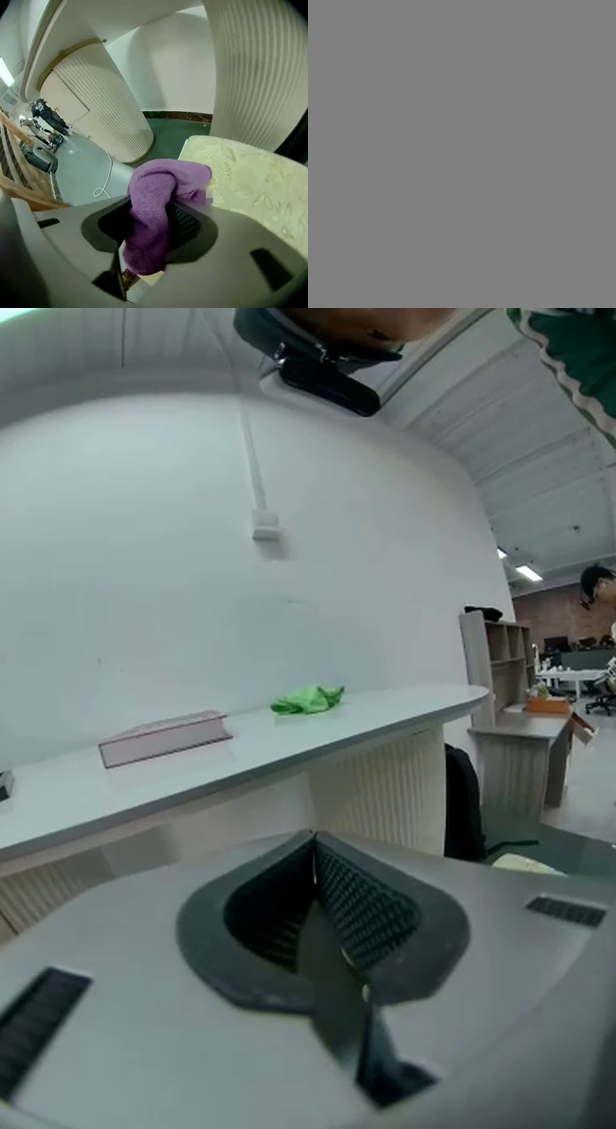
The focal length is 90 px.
Of the cloth @ <153, 208> and pixel <185, 154>, the shallower in depth is the cloth @ <153, 208>.
The nearer to the camera, of pixel <184, 133> and pixel <89, 76>, is pixel <89, 76>.
Pixel <167, 166> appears at a camera distance of 10cm.
